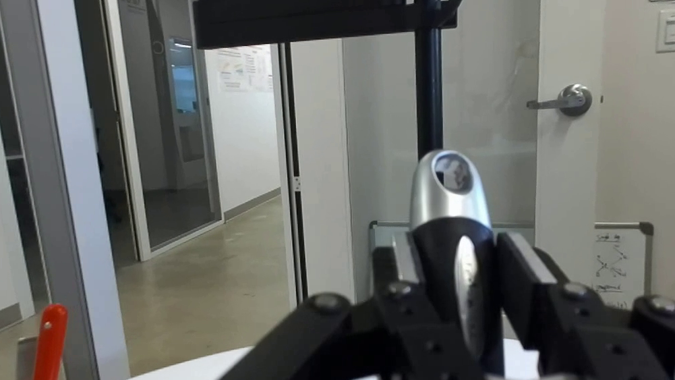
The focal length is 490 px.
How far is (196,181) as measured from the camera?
411.1 centimetres

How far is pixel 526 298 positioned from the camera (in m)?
0.14

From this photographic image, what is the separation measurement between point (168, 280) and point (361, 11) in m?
3.13

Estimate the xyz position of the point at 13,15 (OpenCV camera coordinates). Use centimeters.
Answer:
(-42.2, -22.8, 68.1)

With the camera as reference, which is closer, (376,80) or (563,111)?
(563,111)

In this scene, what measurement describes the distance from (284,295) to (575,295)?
9.408 ft

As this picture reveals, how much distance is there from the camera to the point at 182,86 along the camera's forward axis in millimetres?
3820

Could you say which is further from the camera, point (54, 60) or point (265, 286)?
point (265, 286)

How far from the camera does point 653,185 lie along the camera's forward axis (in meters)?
1.56

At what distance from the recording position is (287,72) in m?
1.70

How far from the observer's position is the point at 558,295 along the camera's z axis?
123 millimetres

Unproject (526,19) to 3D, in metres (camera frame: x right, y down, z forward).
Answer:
(0.578, -0.517, 1.501)

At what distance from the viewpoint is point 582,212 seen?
5.001ft

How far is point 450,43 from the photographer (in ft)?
5.21

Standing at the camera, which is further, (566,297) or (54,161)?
(54,161)

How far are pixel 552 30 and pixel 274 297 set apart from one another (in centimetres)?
208.1

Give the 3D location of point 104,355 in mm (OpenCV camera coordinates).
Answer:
(-397, 283, 858)

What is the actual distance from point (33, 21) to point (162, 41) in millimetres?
3125

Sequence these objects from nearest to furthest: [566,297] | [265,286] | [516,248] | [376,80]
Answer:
[566,297]
[516,248]
[376,80]
[265,286]

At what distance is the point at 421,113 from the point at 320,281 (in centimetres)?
138.3

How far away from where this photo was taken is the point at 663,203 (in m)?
1.56

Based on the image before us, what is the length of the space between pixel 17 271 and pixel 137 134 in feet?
4.36

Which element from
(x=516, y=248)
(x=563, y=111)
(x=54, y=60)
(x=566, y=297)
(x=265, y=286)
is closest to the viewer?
(x=566, y=297)
